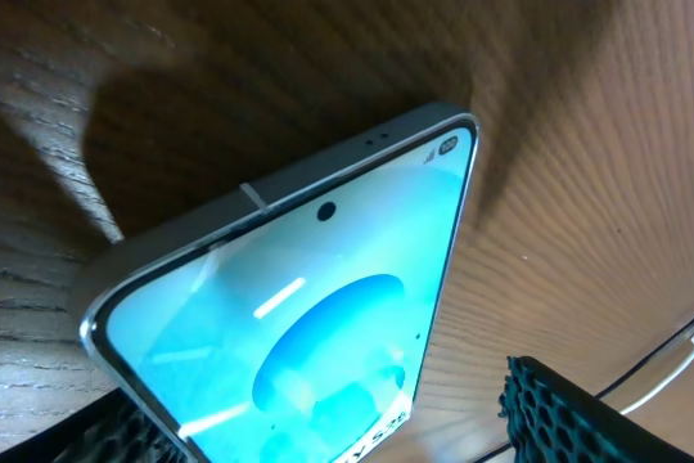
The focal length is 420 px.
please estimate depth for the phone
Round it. Maybe 3 in.
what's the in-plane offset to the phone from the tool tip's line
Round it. Shift it 1 in left and 1 in up.
